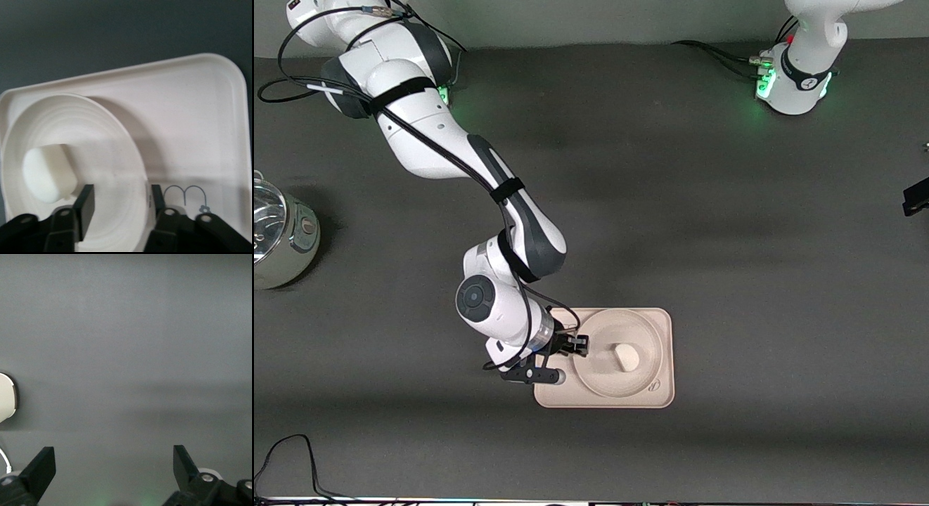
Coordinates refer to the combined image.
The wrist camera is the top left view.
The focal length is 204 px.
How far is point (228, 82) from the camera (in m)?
0.169
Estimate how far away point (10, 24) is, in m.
0.257
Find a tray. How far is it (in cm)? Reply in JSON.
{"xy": [198, 104], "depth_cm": 18.2}
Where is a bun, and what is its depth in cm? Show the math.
Location: (48, 176)
Endpoints: (35, 148), (59, 199)
Size in pixels = √((59 - 35)² + (199 - 148)²) = 56 px
True size ≈ 5.7 cm
Distance from the camera = focal length × true size / size in pixels = 204 × 5.7 / 56 = 20.8 cm
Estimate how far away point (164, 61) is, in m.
0.188
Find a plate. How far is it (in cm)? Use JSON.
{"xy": [103, 137], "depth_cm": 21.7}
